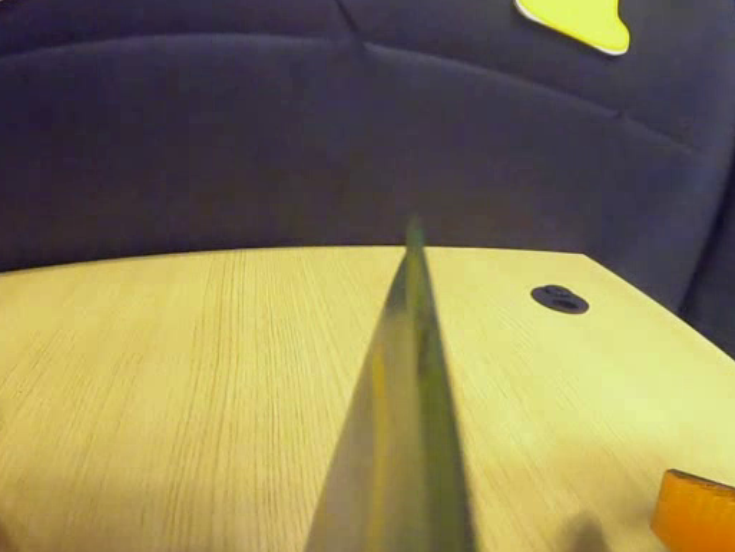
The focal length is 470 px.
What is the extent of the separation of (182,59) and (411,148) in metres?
0.206

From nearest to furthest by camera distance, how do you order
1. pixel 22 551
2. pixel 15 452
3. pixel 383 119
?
pixel 22 551 < pixel 15 452 < pixel 383 119

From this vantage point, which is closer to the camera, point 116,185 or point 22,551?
point 22,551

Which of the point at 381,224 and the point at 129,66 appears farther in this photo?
the point at 381,224

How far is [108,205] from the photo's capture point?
1.143 ft

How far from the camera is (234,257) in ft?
1.347

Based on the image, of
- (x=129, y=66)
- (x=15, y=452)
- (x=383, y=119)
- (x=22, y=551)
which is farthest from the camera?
(x=383, y=119)

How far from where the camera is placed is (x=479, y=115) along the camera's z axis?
1.257 feet

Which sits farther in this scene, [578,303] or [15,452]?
[578,303]

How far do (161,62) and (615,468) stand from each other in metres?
0.429

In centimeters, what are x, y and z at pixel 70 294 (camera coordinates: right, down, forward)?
(-24.5, 0.5, 32.6)

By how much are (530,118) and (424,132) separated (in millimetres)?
107

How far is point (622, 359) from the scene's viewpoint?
31.5 cm

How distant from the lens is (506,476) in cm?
19.3

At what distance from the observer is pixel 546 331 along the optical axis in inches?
13.25

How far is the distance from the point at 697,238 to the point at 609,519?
522mm

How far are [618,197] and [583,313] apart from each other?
0.599ft

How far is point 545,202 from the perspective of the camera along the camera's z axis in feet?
1.475

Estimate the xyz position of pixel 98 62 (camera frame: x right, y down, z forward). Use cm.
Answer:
(-19.6, -20.2, 27.4)

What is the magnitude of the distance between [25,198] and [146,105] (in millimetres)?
138

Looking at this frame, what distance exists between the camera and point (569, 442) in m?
0.221

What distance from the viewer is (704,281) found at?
0.553 m

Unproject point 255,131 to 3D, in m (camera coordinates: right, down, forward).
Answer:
(-0.086, -0.135, 0.345)
